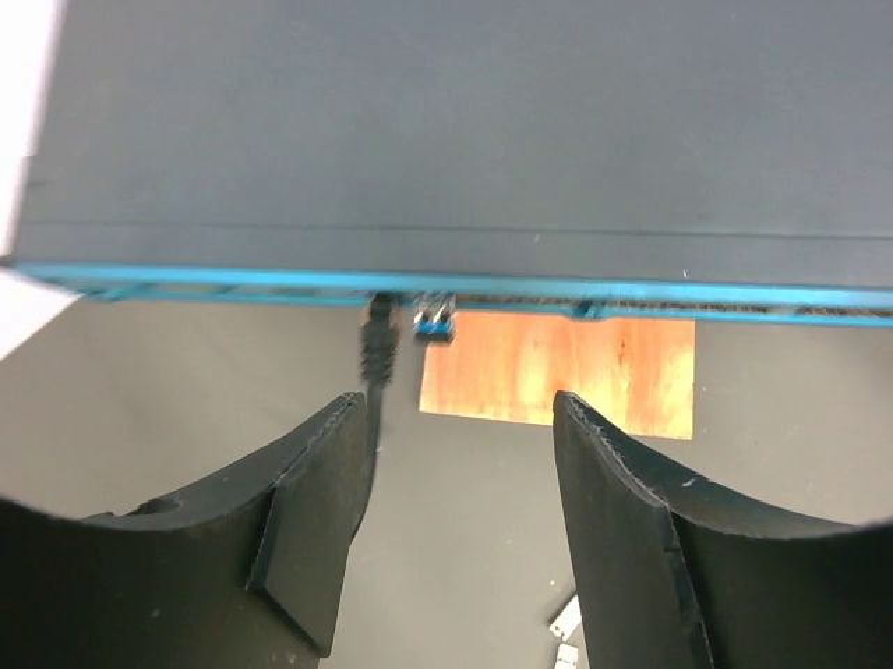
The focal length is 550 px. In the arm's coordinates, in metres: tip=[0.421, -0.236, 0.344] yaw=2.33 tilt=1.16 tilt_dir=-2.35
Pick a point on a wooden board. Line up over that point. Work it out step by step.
Wooden board: pixel (507, 363)
Going straight down, the gripper lands at: (495, 467)
Offset right in the image ≈ 0.013 m
Offset up in the image ≈ 0.086 m
Image right, in the arm's axes = (cos(yaw), sin(yaw)) = (cos(2.33), sin(2.33)) = (-0.688, 0.725)
Image up, in the arm's axes = (-sin(yaw), cos(yaw)) = (-0.725, -0.688)
Move = offset right × image right + offset up × image up = 0.013 × (-0.688, 0.725) + 0.086 × (-0.725, -0.688) = (-0.071, -0.050) m
New position = tip + move = (0.421, -0.236) + (-0.071, -0.050) = (0.350, -0.286) m
Distance to move = √((-0.071)² + (-0.050)²) = 0.087 m
Lined up before moving (within 0.02 m)? 0.087 ≥ 0.02, so no
